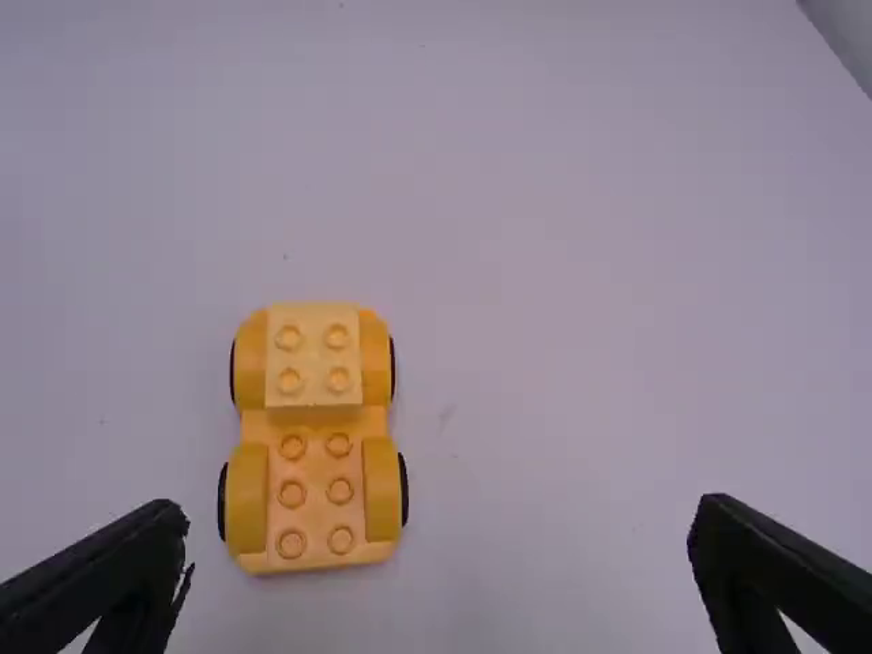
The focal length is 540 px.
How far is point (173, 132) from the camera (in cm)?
26.5
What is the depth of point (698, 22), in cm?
40.8
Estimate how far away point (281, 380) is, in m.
0.176
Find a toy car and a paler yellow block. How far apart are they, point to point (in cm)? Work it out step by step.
Toy car: pixel (329, 423), depth ≈ 18.9 cm
Paler yellow block: pixel (314, 356), depth ≈ 18.3 cm
Gap in the image plane ≈ 2.4 cm
Depth gap = 18.9 − 18.3 = 0.6 cm
Straight-line distance = √(gap in the image plane² + depth gap²) = √(2.4² + 0.6²) = 2.5 cm
